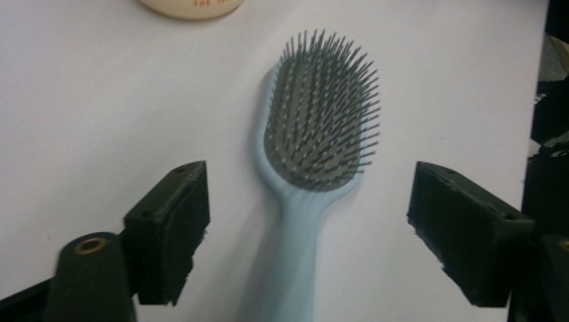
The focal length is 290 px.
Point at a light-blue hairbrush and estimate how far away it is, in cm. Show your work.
Position in the image: (317, 137)
Edges: (261, 171), (354, 187)
Size in pixels = √((354 - 261)² + (187 - 171)²) = 94 px
Actual size ≈ 5.8 cm
Depth = focal length × actual size / size in pixels = 290 × 5.8 / 94 = 17.9 cm
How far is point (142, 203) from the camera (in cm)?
7.2
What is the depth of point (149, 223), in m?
0.064
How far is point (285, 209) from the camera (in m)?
0.169
